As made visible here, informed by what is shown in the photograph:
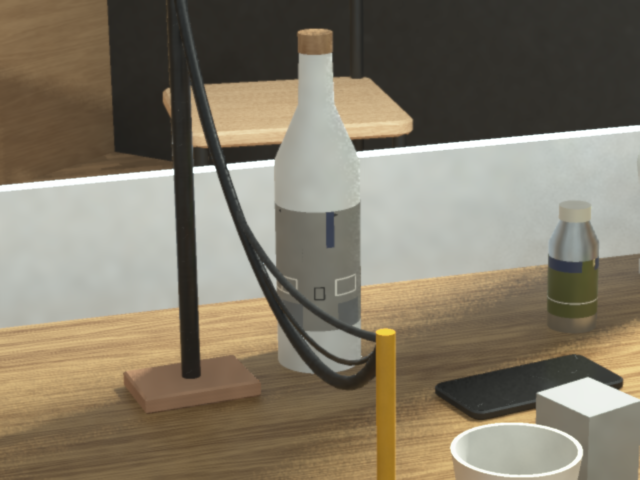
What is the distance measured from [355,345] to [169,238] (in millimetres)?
318

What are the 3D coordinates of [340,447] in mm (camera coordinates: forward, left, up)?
(1417, -17, -167)

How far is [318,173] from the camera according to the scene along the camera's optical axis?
1.515 m

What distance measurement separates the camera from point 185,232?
1.482 meters

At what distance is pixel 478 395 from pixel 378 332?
0.416 metres

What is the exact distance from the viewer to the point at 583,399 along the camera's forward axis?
132.2 centimetres

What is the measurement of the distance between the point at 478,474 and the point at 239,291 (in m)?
0.727

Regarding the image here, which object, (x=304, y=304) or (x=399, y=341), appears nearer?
(x=304, y=304)

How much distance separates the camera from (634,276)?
1.815 m

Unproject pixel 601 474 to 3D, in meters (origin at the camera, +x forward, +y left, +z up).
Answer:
(1.313, -0.210, -0.175)

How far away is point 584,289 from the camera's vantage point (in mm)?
1647

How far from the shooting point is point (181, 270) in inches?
58.79

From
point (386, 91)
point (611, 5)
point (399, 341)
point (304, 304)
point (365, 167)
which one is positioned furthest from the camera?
point (386, 91)

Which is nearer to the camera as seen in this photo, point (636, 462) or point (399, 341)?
point (636, 462)

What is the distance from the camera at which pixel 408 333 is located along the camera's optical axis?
5.461ft

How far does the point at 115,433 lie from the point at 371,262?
520 mm

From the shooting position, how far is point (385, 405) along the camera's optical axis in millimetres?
1108
